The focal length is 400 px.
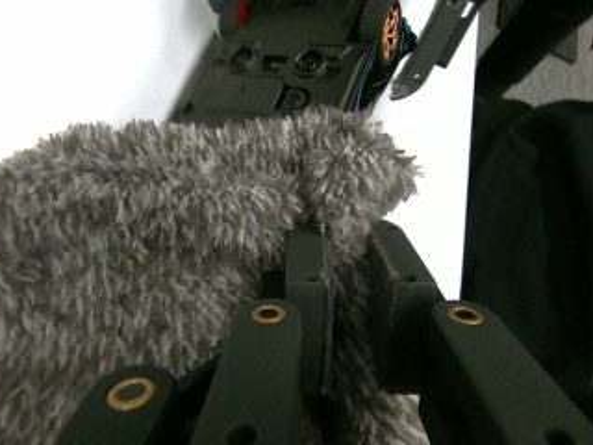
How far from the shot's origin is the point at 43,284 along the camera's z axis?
0.104m

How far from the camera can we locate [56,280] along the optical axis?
0.104m

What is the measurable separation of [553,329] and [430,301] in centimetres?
22.7

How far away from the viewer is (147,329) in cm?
10.0

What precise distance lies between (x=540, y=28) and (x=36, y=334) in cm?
49.2

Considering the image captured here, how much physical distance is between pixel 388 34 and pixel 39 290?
130mm

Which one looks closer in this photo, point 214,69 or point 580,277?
point 214,69

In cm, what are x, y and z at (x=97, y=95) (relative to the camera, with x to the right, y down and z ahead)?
(-7.8, -5.0, 15.9)

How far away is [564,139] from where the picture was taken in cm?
29.1

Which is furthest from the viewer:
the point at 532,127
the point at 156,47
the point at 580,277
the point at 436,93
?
the point at 532,127

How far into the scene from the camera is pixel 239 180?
102mm

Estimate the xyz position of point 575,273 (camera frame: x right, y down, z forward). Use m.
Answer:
(0.181, 0.033, 0.254)

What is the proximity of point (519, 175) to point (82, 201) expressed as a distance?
11.58 inches

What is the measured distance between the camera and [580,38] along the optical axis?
1187 millimetres

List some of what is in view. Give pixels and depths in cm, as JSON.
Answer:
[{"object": "black toy car", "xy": [284, 63], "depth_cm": 14.2}, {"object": "cloth", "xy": [143, 243], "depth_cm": 10.6}]

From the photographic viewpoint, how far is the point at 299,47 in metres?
0.142

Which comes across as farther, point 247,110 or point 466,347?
point 247,110

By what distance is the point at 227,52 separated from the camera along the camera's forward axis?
0.500 feet
